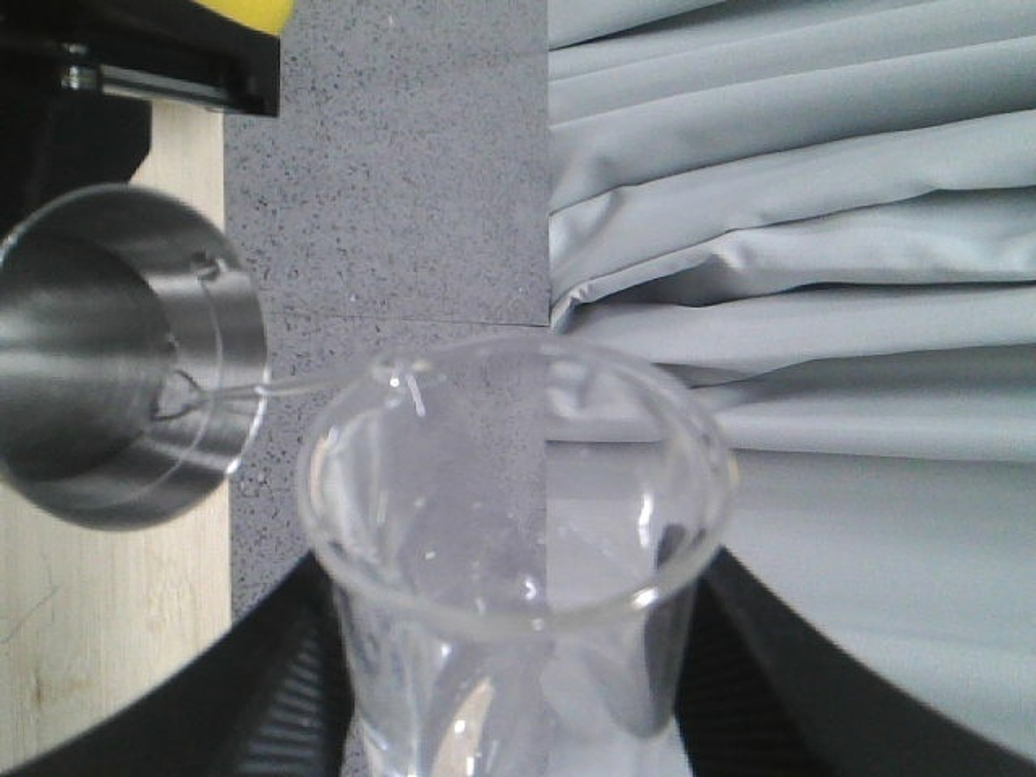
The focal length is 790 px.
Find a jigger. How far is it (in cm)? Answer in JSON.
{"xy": [127, 298], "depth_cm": 12.3}
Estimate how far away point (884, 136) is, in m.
0.487
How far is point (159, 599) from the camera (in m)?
0.268
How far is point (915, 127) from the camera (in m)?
0.490
